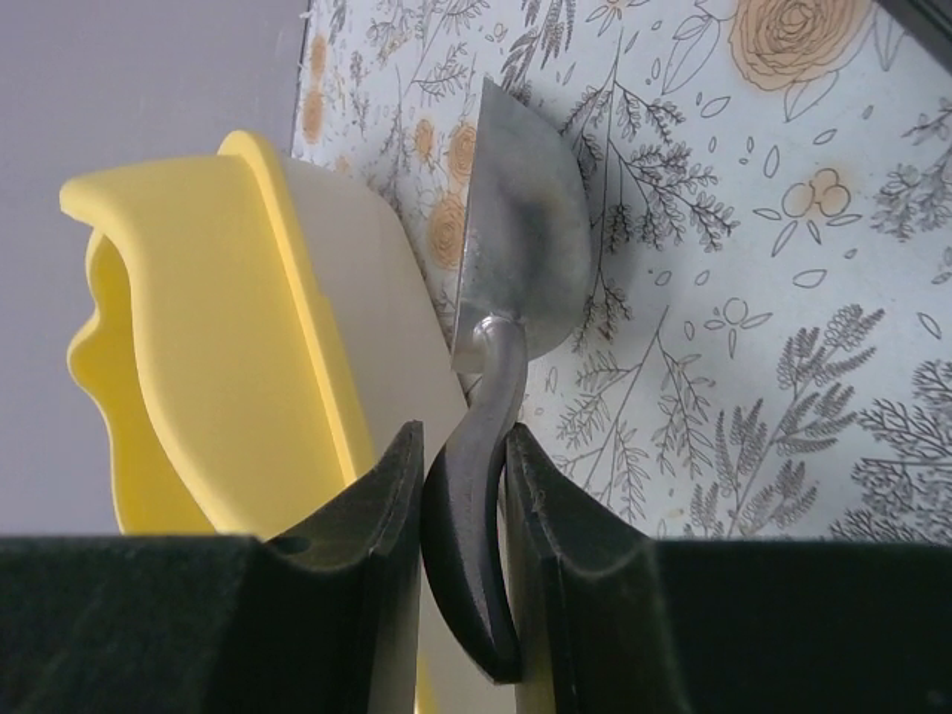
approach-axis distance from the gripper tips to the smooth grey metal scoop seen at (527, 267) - 52 mm
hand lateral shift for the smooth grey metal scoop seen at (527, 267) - right 16 mm
